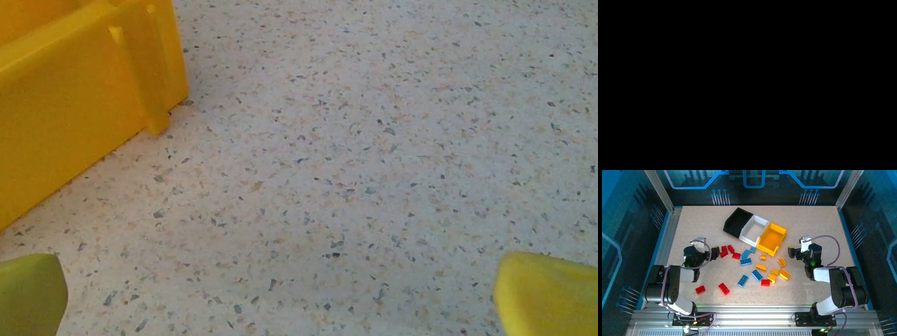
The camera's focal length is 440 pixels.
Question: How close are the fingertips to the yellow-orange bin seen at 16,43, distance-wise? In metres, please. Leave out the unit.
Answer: 0.11

